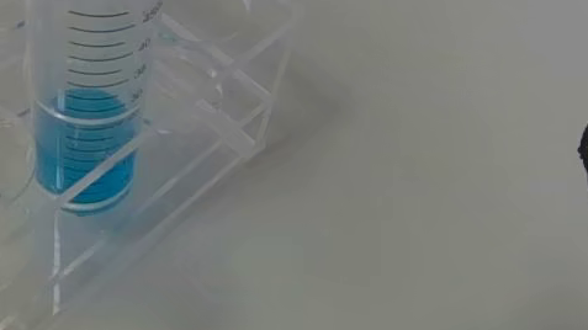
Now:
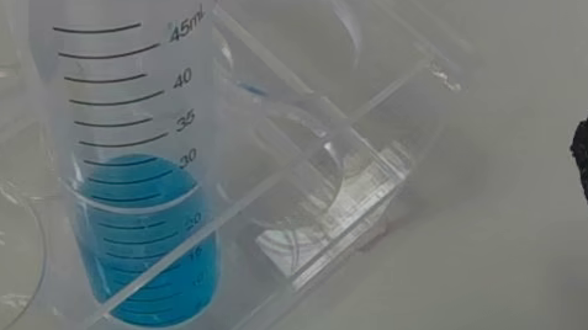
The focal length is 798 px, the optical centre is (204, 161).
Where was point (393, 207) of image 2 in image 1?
[270, 131]
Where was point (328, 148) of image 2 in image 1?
[219, 88]
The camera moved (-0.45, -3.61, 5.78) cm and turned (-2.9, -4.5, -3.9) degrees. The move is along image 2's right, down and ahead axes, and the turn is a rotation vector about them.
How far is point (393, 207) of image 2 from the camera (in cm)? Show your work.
Same point in image 1: (270, 131)
Lens distortion: small
With the camera's turn undone = (270, 131) rotated by (2.9, 4.5, 3.9) degrees = (337, 97)
Disparity in y = 97 - 207 = -110 px
Pixels from centre = 97 - 161 = -64 px
Depth = (focal length · move down - pixels from centre · move ahead) / disparity = (798 · (-3.61) - (-64) · 5.78) / (-110) = (-2880.78 - (-369.92)) / (-110) = -2510.86 / (-110) = 22.8 cm
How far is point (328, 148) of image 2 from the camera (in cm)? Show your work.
Same point in image 1: (219, 88)
Lens distortion: small
With the camera's turn undone = (219, 88) rotated by (2.9, 4.5, 3.9) degrees = (289, 50)
Disparity in y = 50 - 148 = -98 px
Pixels from centre = 50 - 161 = -111 px
Depth = (focal length · move down - pixels from centre · move ahead) / disparity = (798 · (-3.61) - (-111) · 5.78) / (-98) = (-2880.78 - (-641.58)) / (-98) = -2239.2 / (-98) = 22.8 cm
